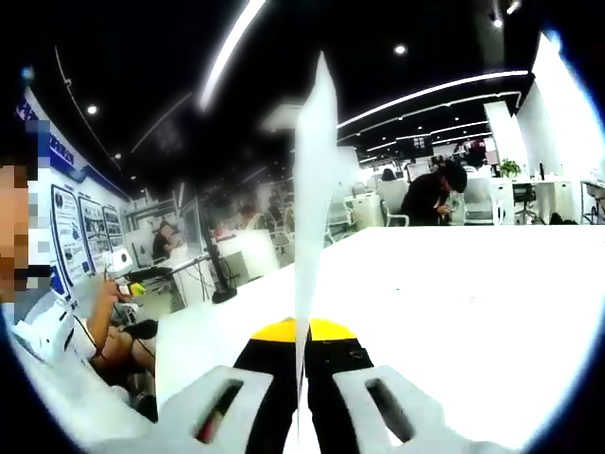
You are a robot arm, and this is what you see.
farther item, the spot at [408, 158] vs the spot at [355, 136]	the spot at [355, 136]
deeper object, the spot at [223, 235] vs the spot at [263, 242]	the spot at [223, 235]
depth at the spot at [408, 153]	8.0 feet
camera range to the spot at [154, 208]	12.7 feet
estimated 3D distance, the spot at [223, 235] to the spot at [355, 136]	16.1 feet
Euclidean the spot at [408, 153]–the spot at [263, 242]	7.8 feet
